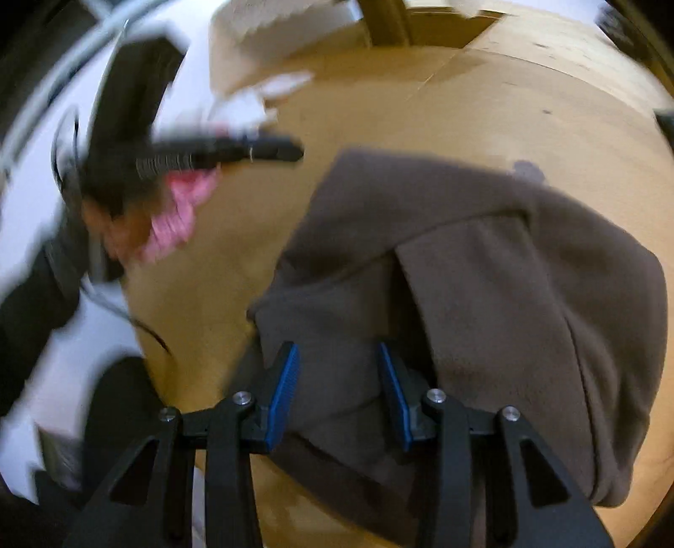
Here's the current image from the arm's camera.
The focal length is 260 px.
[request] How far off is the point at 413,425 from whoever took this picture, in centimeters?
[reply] Around 7.5 cm
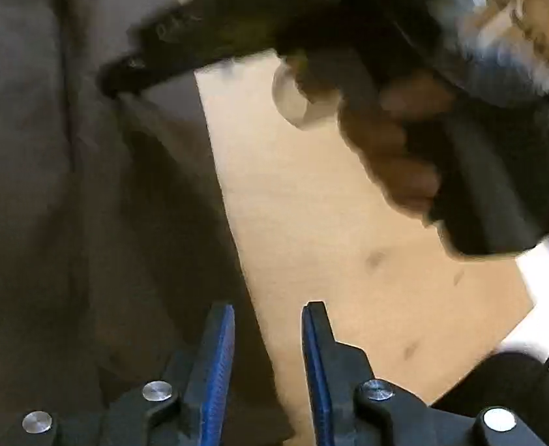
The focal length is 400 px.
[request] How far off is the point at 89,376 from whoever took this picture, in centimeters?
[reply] Around 15.3 cm
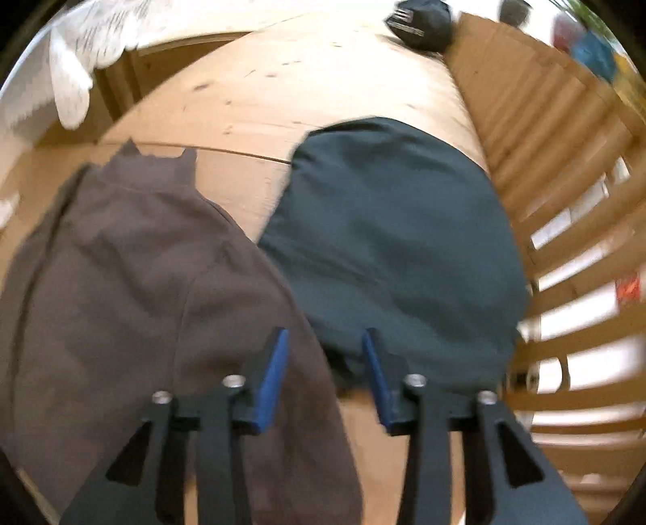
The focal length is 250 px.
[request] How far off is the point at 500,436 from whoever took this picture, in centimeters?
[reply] Around 5.0 cm
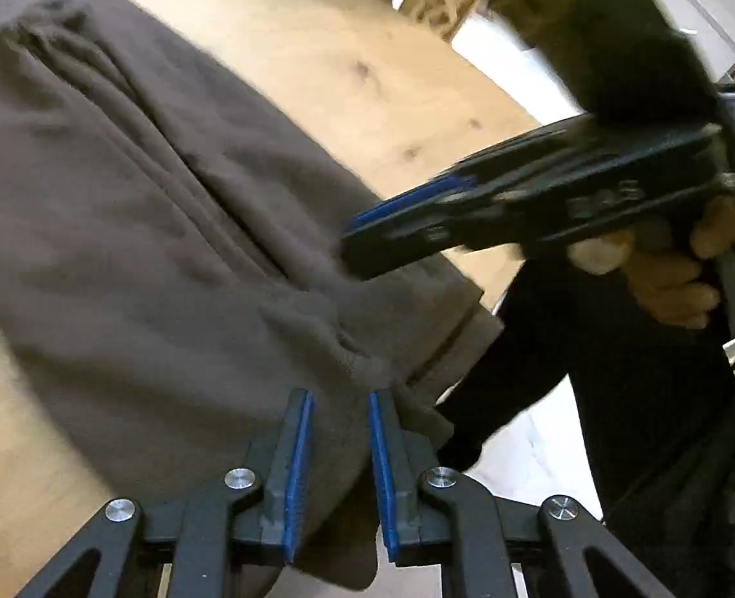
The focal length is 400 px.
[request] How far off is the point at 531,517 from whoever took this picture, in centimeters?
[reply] Around 7.6 cm
